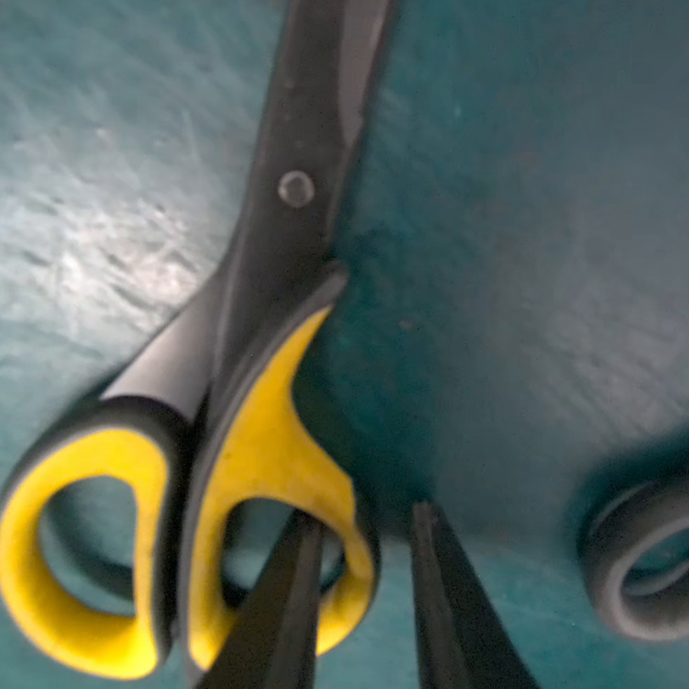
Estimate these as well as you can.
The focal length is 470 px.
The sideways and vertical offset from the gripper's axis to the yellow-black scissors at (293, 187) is 0.8 centimetres to the left and 6.7 centimetres up.
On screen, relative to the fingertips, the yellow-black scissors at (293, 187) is higher.
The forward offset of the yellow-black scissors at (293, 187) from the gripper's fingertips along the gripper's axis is 0.7 centimetres.
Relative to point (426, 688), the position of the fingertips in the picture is higher.
